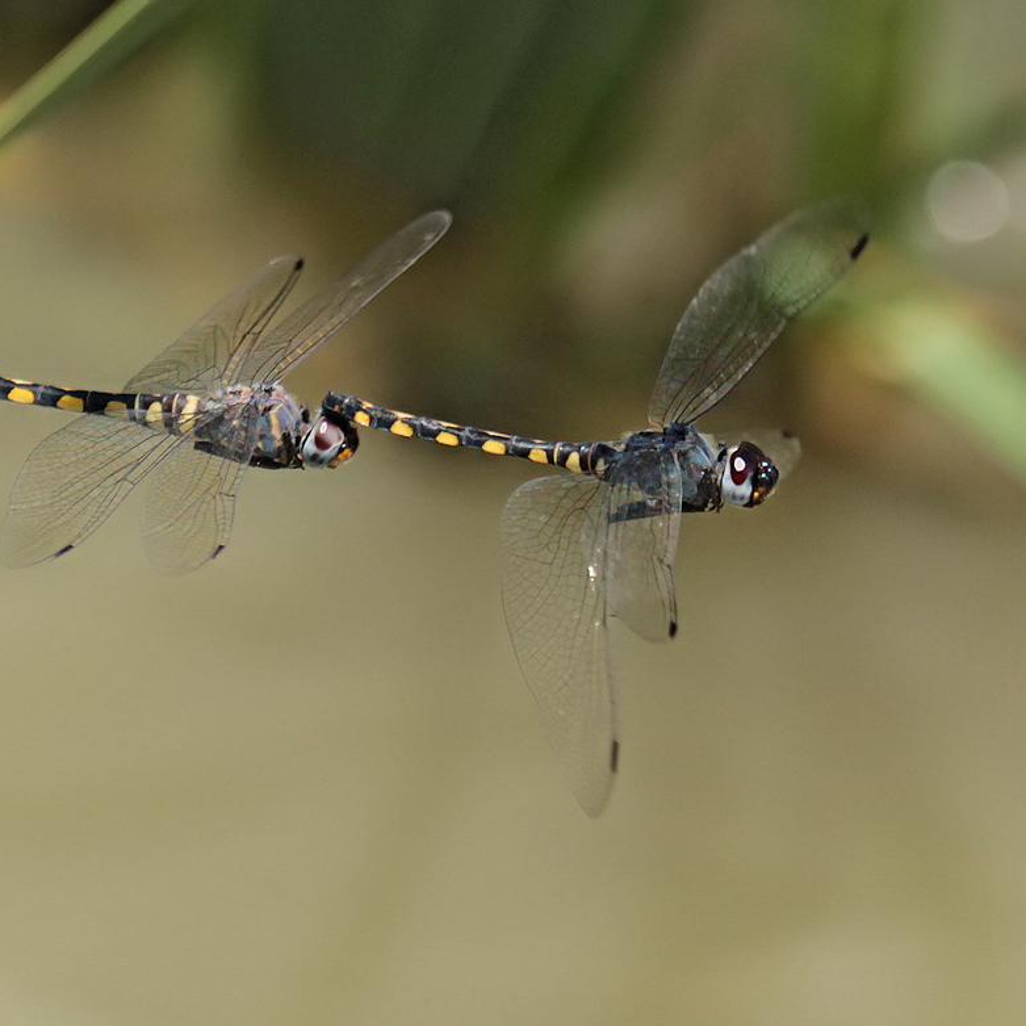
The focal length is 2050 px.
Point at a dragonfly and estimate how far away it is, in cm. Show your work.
Pixel: (640, 485)
Edges: (527, 679), (834, 199)
Span in pixels = √((834 - 527)² + (679 - 199)²) = 570 px
Physical span ≈ 5.2 cm
Depth = focal length × physical span / span in pixels = 2050 × 5.2 / 570 = 18.7 cm
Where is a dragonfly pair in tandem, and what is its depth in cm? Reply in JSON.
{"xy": [543, 519], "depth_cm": 18.5}
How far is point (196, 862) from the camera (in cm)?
26.3
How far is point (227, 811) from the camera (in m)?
0.270
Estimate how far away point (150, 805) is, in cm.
26.7
